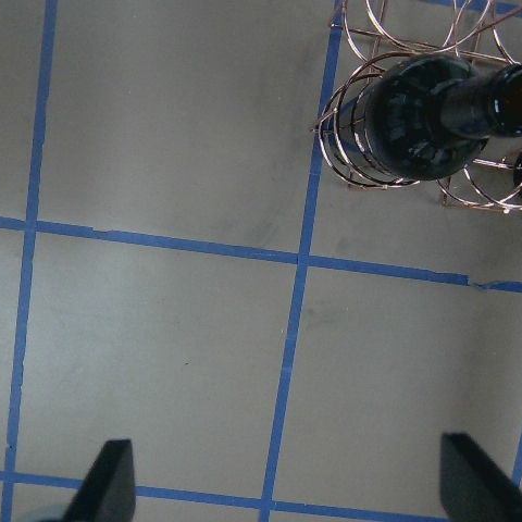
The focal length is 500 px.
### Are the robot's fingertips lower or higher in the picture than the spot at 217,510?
Higher

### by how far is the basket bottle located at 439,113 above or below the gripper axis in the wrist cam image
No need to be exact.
Up 124 mm

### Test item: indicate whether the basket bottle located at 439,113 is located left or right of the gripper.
Right

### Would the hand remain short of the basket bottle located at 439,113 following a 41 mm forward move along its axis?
Yes

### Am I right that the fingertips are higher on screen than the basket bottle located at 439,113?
No

